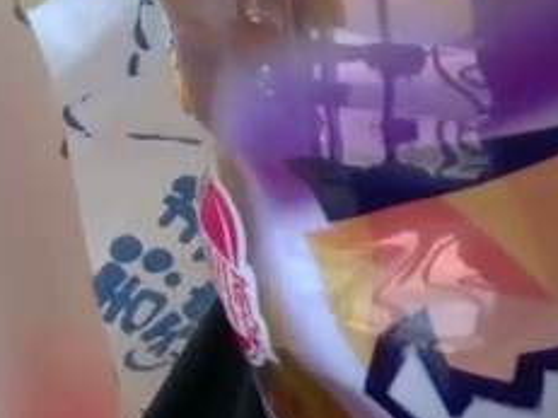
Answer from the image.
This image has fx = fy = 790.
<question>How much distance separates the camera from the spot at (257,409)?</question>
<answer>8.9 centimeters.</answer>
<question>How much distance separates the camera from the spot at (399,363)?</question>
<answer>6.5 centimeters.</answer>
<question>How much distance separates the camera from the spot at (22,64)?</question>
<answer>10.4 centimeters.</answer>
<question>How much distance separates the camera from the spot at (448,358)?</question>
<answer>6.3 centimeters.</answer>
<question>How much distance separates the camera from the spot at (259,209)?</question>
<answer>6.6 centimeters.</answer>
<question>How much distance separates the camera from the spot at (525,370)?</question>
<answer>6.2 centimeters.</answer>
